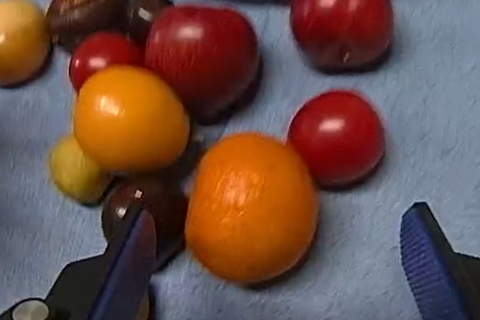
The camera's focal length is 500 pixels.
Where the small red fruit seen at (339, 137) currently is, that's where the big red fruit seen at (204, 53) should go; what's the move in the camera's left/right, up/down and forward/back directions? right 1.7 inches, then down 1.1 inches, then back 0.6 inches
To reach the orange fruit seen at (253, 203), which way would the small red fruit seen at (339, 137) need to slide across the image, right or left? left
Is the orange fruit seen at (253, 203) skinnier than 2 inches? yes
